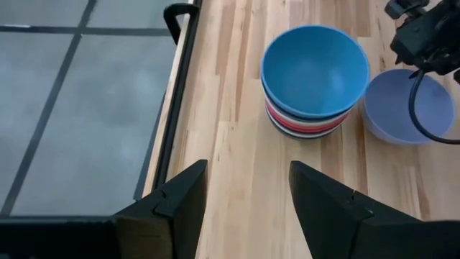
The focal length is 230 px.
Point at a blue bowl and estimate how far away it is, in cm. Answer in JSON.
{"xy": [315, 70], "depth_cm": 39.4}
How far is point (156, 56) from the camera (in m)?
1.76
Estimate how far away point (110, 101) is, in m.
1.66
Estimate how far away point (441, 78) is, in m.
0.51
